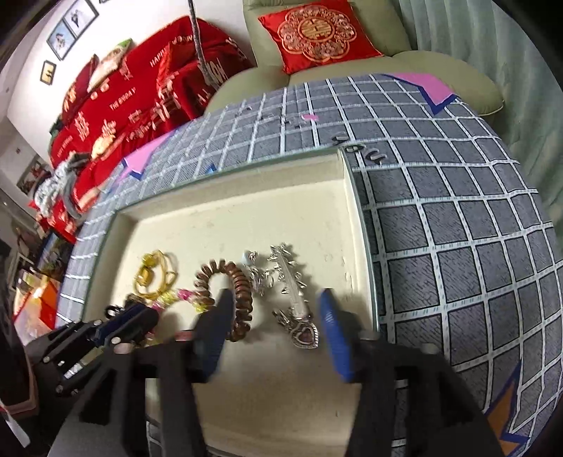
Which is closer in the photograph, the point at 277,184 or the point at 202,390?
the point at 202,390

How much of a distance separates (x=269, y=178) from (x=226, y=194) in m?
0.048

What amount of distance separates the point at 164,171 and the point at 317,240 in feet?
0.912

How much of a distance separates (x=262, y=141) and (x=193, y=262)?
6.57 inches

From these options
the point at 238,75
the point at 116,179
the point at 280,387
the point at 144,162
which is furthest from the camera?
the point at 238,75

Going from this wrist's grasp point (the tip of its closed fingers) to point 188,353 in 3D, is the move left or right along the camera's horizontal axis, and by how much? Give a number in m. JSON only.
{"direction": "left", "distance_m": 0.034}

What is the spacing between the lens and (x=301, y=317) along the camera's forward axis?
129 mm

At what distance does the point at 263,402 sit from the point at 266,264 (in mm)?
101

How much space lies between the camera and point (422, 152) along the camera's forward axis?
16.9 cm

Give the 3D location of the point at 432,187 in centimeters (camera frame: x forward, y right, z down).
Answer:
(14.8, 13.6, -4.6)

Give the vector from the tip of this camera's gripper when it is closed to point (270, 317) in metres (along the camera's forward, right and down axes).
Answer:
(0.012, -0.005, 0.016)

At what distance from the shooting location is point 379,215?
6.04 inches

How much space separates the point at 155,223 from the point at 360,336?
0.251 metres

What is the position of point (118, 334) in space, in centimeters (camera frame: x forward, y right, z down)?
(11.6, -11.5, 6.9)

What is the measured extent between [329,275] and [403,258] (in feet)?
0.178

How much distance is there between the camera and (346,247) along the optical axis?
0.487ft

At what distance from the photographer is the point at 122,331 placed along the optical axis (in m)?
0.120

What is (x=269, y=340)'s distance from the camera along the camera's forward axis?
0.437ft

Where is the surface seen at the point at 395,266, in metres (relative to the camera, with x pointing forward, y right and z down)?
(0.132, 0.082, 0.018)

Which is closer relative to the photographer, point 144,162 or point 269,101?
point 269,101

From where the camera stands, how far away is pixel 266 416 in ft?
0.351

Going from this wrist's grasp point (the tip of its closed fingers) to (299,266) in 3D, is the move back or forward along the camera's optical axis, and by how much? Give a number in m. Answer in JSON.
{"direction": "forward", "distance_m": 0.024}

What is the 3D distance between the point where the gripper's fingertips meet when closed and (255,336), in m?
0.034

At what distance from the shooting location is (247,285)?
0.143 meters

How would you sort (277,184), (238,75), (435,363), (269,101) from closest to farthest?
(435,363)
(277,184)
(269,101)
(238,75)

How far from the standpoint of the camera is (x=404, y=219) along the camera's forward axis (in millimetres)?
145
